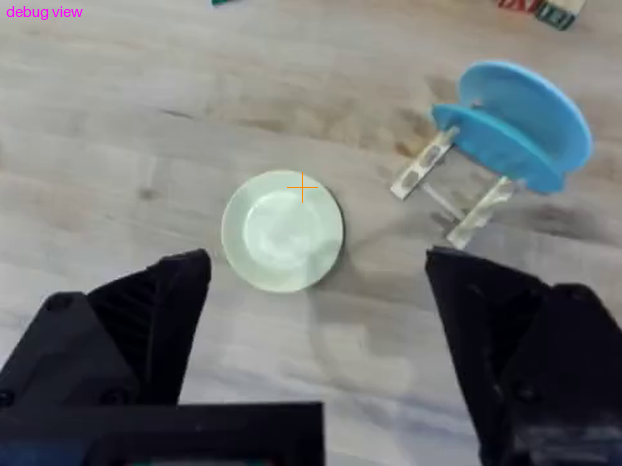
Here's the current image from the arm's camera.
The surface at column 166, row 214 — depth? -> 46.3 cm
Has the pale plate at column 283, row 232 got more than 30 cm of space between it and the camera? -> yep
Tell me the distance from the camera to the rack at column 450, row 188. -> 43.1 cm
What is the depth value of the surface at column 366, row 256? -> 43.9 cm
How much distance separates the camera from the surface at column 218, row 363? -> 45.3 cm
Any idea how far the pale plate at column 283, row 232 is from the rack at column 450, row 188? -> 15.9 cm
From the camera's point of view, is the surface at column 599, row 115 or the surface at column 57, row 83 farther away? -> the surface at column 57, row 83
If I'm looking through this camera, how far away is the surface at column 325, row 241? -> 43.6 cm
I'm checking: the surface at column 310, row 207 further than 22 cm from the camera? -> yep
